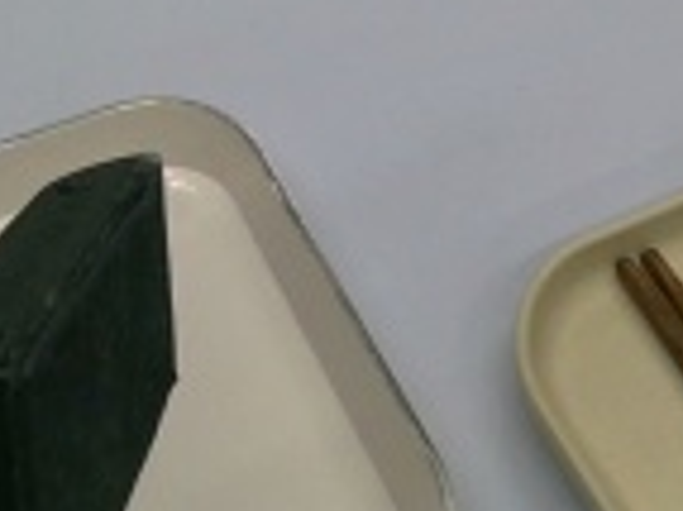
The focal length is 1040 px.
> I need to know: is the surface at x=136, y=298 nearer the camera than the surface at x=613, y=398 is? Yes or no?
Yes
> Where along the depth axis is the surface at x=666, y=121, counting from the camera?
0.272 m
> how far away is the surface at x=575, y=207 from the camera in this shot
0.256 m
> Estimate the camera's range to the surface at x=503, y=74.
0.287 m
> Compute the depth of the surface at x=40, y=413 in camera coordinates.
0.072 m
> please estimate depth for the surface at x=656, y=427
0.215 m
